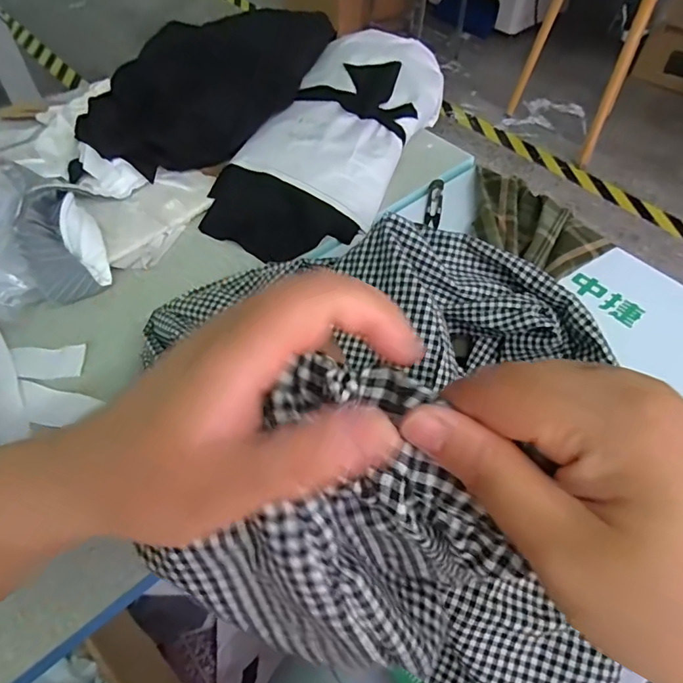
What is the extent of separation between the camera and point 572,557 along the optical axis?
124mm

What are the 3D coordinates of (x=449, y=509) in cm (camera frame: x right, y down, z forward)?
(3.6, 5.6, 16.2)

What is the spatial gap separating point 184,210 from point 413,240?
34.8 cm

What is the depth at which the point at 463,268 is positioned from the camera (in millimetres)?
444

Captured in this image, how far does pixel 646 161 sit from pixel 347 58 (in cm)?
202.0

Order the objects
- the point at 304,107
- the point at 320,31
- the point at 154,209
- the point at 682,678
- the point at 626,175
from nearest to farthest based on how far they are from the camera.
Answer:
the point at 682,678, the point at 154,209, the point at 304,107, the point at 320,31, the point at 626,175

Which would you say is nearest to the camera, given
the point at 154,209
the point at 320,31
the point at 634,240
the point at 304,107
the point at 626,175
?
the point at 154,209

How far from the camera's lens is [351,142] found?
0.658 meters

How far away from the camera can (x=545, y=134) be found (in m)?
2.232

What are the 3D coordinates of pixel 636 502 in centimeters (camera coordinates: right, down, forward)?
(7.2, 3.9, 11.8)

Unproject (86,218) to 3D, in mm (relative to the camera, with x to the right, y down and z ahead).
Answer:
(-310, -150, 588)

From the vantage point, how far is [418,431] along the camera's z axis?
151 millimetres

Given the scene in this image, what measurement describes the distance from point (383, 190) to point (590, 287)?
0.290 meters

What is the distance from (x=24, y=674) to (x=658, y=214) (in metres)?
2.251

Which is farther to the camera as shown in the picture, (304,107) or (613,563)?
(304,107)

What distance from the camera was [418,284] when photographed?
0.380 m

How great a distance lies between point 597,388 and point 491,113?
2553 millimetres

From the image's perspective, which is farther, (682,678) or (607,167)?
(607,167)

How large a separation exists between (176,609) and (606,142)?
8.410 ft

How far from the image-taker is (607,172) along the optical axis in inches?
83.00

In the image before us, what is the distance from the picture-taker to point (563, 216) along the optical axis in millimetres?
629

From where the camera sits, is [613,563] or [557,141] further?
[557,141]

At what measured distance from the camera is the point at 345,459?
14.1 cm
